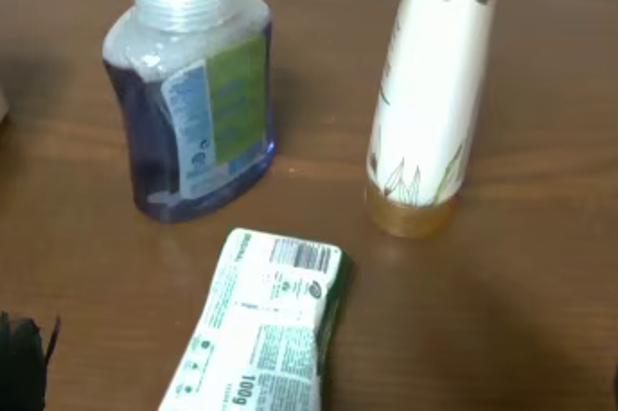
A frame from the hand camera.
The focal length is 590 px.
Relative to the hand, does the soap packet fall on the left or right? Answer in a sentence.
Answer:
The side of the gripper that the soap packet is on is the left.
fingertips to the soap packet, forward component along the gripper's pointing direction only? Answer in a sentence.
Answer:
Depth-wise, along the approach, the soap packet lies in front of the fingers by 73 millimeters.
